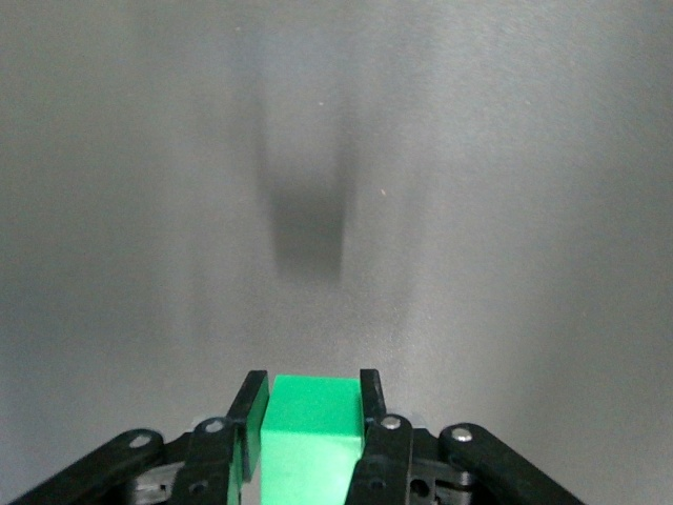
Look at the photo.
Give me the depth of the green cube @ (310, 422). Measure in centimetres. Round it.
13 centimeters.

Give me the depth of the point at (300, 334). Measure in centimetres. Round it.
25 centimeters.

Give me the depth of the point at (85, 77). Measure in centimetres. Round it.
20 centimeters.

Give me the depth of the point at (559, 361). Measure in centimetres. Round it.
24 centimeters.

Give me the depth of the point at (77, 476). Measure in centimetres. Round it.
10 centimeters.

Give me the depth of the point at (115, 56). Measure in centimetres. Round it.
20 centimeters.

Who is nearer to the camera, the point at (587, 456) or the point at (205, 440)?
The point at (205, 440).

how far between the green cube @ (310, 422) and the point at (85, 77)
Measure in centimetres. Round it.
20 centimeters.

